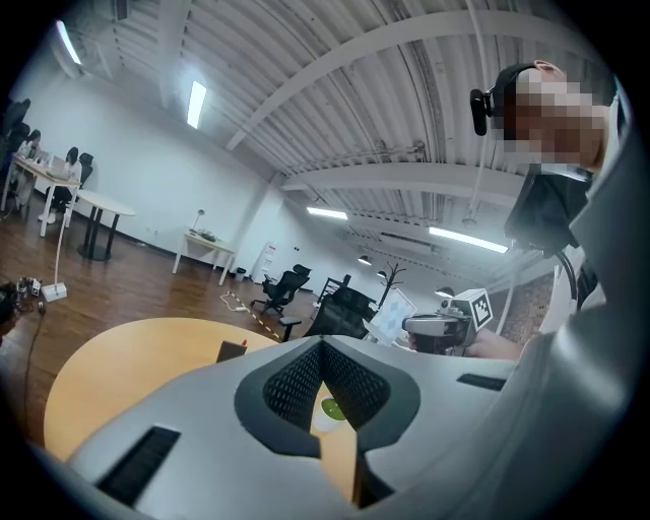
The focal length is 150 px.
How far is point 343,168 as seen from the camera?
2547 mm

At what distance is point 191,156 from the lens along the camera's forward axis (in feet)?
7.45

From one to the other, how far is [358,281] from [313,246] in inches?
82.82

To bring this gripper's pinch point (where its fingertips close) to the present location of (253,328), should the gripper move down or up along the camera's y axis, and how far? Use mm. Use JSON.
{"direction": "down", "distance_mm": 1012}

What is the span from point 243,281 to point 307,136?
3425 mm

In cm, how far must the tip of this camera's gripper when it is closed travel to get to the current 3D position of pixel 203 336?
75.1

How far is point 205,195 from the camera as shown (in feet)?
9.10

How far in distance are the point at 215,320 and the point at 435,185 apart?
326.7cm

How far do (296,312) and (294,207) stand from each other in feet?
10.14

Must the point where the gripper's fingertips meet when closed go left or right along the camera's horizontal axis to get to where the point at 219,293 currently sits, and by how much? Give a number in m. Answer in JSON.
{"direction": "left", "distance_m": 1.809}

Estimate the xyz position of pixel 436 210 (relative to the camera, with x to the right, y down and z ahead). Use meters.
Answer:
(2.192, -0.830, 2.430)

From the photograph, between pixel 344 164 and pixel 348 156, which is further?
pixel 344 164

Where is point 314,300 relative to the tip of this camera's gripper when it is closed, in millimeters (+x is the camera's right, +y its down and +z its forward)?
(-211, 1487, 4906)

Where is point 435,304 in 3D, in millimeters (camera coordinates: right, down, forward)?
(3786, 1643, 4214)

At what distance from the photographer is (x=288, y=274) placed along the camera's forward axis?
241.7 centimetres

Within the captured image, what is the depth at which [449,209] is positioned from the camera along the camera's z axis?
2196 mm

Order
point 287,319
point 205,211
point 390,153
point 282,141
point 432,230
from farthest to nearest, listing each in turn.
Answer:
point 205,211
point 282,141
point 432,230
point 390,153
point 287,319

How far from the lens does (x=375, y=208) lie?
11.824 ft

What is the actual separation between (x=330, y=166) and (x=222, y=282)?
10.648 ft

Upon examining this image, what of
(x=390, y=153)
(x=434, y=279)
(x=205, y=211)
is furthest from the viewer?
(x=434, y=279)

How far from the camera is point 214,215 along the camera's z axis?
3057mm

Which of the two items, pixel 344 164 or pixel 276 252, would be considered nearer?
pixel 344 164

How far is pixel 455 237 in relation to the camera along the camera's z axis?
6.072 feet

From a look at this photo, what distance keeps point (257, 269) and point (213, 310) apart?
2.19 m

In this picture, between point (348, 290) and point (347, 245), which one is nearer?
point (348, 290)

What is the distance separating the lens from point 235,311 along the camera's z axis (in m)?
2.14

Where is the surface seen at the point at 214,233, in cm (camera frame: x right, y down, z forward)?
(-248.4, -50.4, 317.2)
